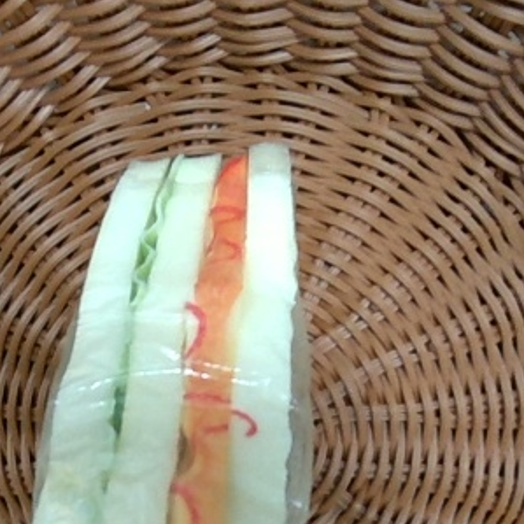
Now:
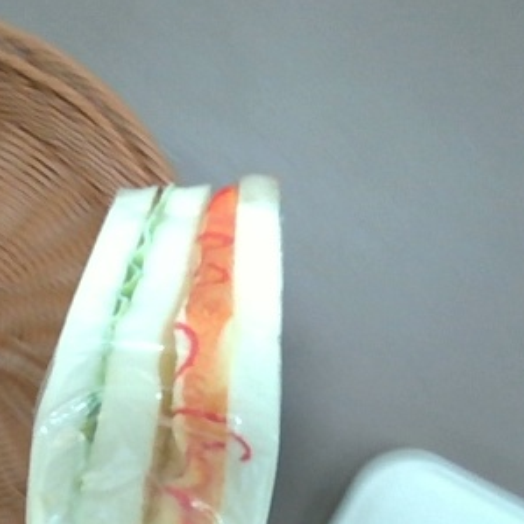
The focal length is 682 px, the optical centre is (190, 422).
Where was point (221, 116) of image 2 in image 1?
out of view
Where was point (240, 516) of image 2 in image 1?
moved
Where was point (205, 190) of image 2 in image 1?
moved
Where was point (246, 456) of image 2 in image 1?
moved
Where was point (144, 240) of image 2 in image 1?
moved
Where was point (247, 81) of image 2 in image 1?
out of view
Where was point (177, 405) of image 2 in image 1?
moved
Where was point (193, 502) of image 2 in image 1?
moved
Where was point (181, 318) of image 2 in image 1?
moved
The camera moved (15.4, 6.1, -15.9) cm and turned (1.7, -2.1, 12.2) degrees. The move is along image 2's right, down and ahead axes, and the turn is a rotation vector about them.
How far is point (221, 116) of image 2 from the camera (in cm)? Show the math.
Same point in image 1: out of view, so can't triangulate
Depth by eye ≈ 35.9 cm
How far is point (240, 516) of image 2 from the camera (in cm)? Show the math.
Same point in image 1: it moved, so can't triangulate
Depth by eye ≈ 13.2 cm
